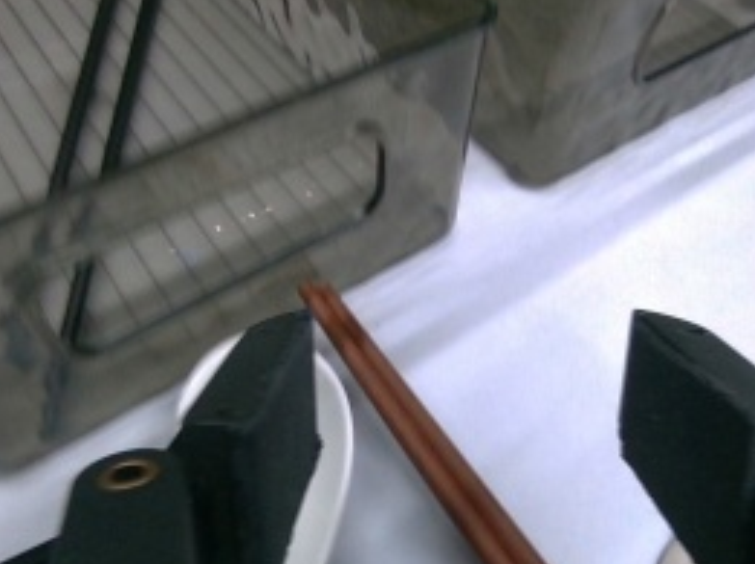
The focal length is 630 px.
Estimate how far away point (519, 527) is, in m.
0.144
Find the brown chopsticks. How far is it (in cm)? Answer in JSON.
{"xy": [455, 484], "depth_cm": 14.5}
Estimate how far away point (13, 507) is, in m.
0.150
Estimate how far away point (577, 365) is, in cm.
18.1
